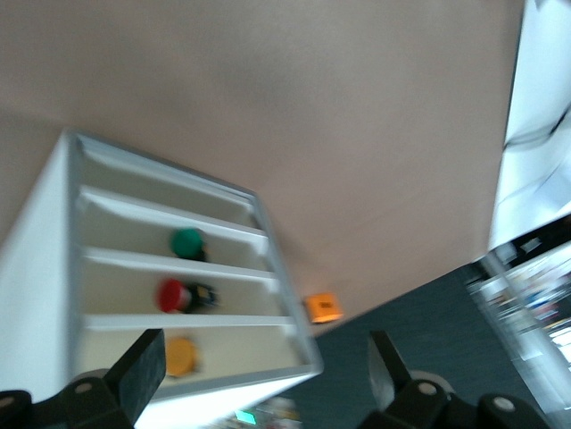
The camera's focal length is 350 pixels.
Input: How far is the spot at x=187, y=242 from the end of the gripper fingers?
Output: Roughly 0.302 meters.
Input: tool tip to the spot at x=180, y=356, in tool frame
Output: 0.107 meters to the left, 0.105 meters down and 0.200 meters forward, relative to the hand.
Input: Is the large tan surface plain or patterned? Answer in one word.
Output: Plain
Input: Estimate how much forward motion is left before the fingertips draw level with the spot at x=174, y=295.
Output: 0.228 meters more.
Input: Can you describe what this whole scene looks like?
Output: A white shelf-like unit with several compartments stands on a tan surface, holding a few small objects with green, red and orange-yellow parts. A small orange item sits beside it near the surface's edge, and two black gripper fingers show at the bottom. Beyond the edge are a dark floor and a blurry, cluttered background.
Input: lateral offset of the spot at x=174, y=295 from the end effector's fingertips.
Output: 0.121 meters to the left.
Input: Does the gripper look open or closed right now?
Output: Open, with its fingers apart
